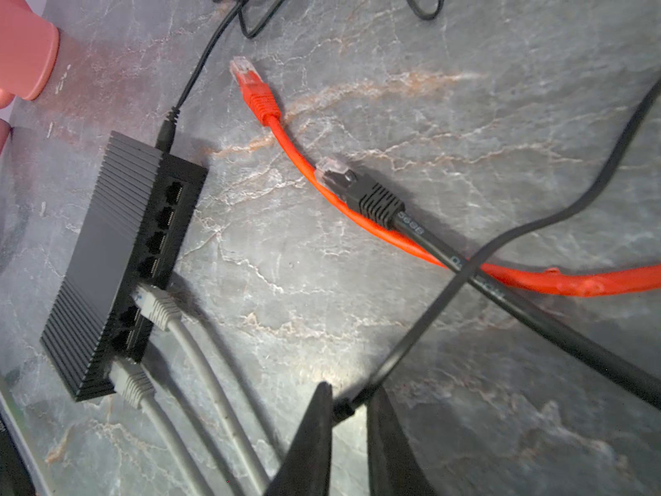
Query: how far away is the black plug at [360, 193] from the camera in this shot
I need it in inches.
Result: around 4.3 in
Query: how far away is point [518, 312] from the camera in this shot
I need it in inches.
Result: around 3.2 in
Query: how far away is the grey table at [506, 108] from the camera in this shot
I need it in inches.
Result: around 3.8 in
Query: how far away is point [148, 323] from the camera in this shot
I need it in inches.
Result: around 7.2 in
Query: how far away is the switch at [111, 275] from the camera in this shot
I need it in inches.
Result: around 6.6 in
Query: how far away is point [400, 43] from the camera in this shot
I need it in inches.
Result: around 4.8 in
